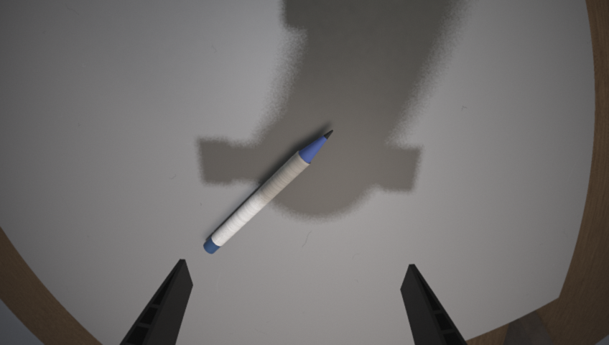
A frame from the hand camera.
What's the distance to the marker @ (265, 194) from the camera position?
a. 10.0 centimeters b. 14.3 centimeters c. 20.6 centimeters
c. 20.6 centimeters
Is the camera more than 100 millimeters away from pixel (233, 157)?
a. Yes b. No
a. Yes
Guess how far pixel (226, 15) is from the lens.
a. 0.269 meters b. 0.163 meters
b. 0.163 meters
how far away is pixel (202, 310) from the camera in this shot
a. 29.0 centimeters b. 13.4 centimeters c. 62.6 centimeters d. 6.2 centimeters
a. 29.0 centimeters
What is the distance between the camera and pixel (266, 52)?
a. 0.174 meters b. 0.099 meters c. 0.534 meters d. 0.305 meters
a. 0.174 meters
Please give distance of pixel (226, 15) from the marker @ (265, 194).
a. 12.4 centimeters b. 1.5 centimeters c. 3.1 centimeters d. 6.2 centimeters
a. 12.4 centimeters
